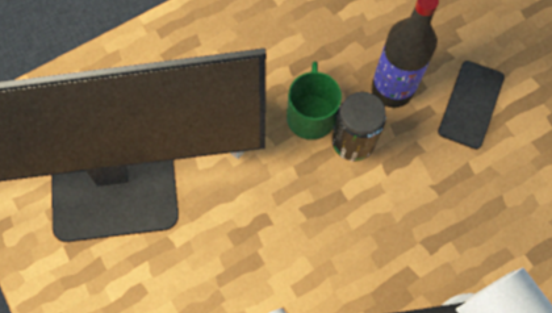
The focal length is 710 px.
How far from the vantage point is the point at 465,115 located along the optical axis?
1.284 m

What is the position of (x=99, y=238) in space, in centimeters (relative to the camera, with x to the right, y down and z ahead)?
(-30.2, 14.1, 120.3)

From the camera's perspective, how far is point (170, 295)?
1178 millimetres

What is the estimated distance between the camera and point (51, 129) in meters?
0.937

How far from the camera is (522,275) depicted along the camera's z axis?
0.865 m

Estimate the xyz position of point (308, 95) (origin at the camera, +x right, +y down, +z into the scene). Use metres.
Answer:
(0.057, -0.111, 1.295)

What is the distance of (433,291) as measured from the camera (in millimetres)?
1192

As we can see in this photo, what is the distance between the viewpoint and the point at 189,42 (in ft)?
4.366

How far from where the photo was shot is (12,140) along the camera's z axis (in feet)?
3.120

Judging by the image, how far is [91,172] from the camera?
3.784ft

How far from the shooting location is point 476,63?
1.316 meters
